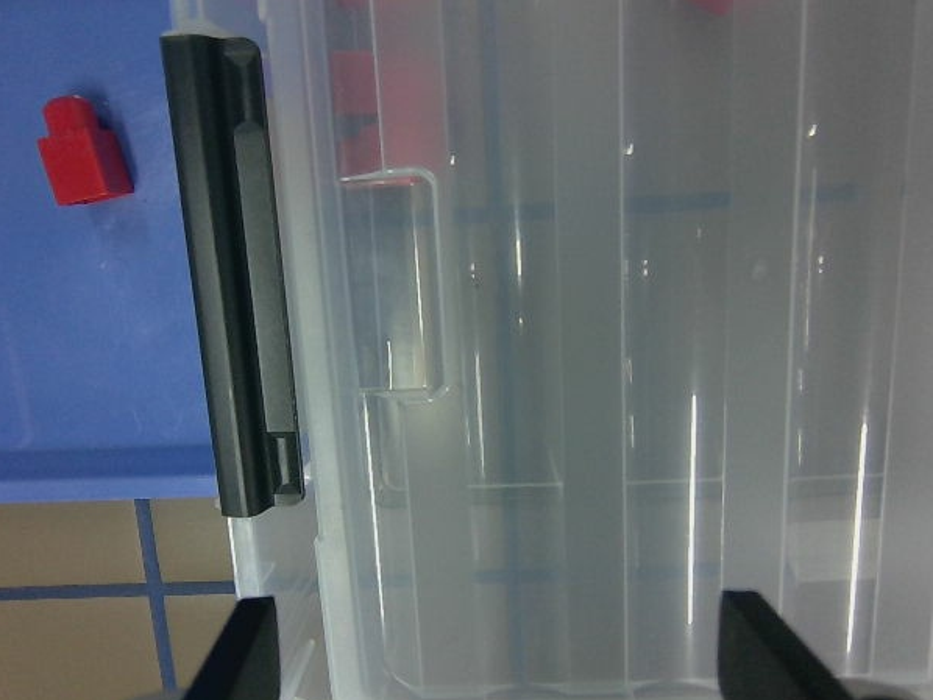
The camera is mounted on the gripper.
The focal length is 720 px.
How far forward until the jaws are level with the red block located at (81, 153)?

Still 259 mm.

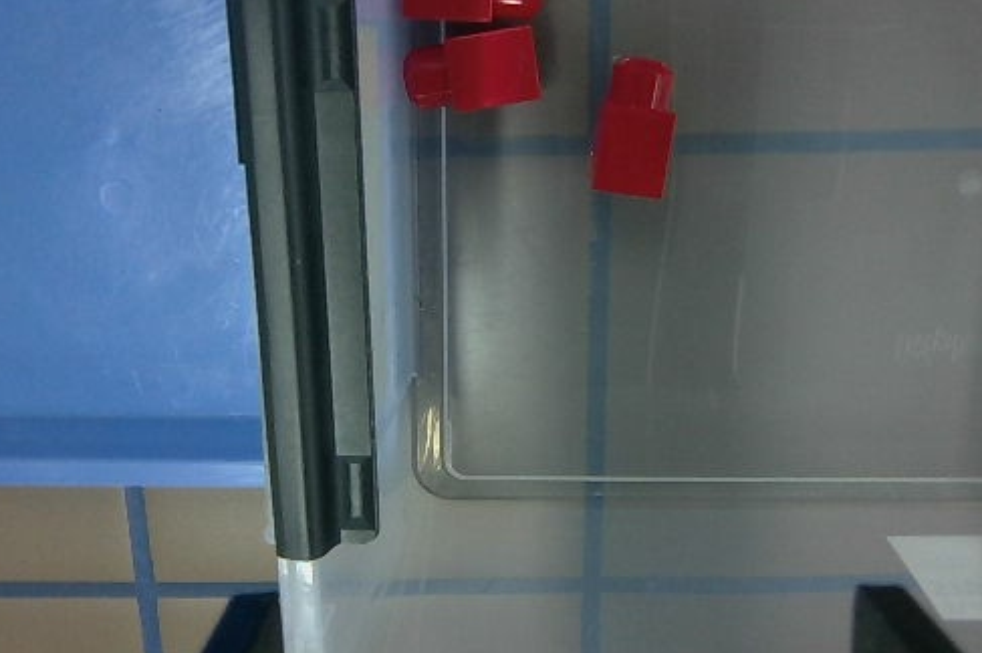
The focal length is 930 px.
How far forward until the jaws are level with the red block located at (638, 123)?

Still 245 mm.

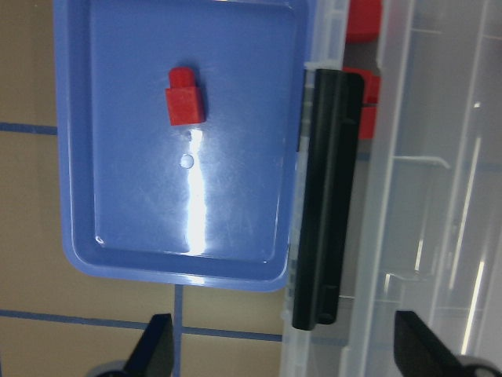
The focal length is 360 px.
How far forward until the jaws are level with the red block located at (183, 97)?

Still 223 mm.

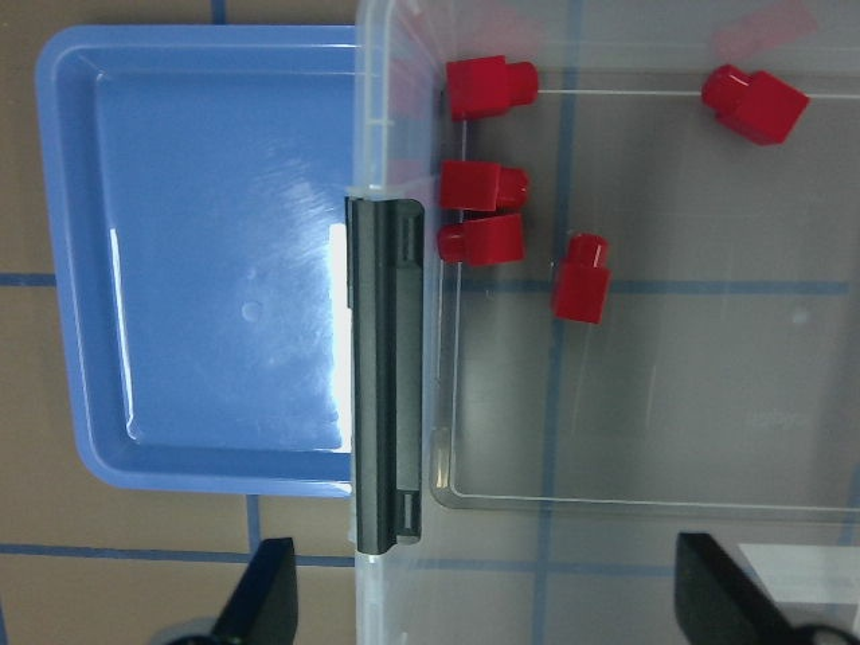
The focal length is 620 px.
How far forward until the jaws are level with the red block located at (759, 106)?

Still 245 mm.

